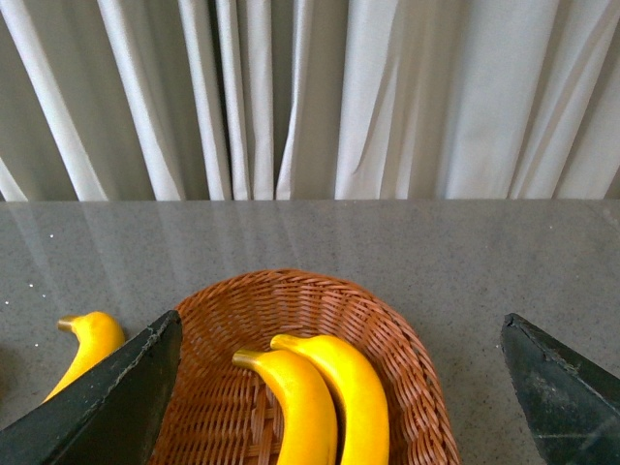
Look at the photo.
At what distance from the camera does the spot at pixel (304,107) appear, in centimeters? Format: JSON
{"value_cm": 57.4}
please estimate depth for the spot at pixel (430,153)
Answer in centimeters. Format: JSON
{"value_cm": 62.0}
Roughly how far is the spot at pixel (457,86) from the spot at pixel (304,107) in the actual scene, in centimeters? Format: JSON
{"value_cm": 22.3}
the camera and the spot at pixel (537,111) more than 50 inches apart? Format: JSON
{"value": false}
